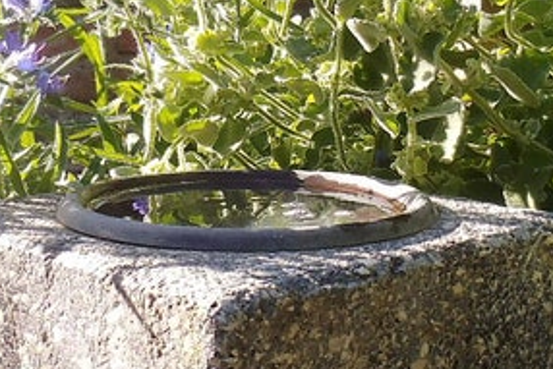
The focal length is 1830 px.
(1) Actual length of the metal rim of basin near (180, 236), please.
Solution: 0.230m
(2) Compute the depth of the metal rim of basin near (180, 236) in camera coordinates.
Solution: 1.060m
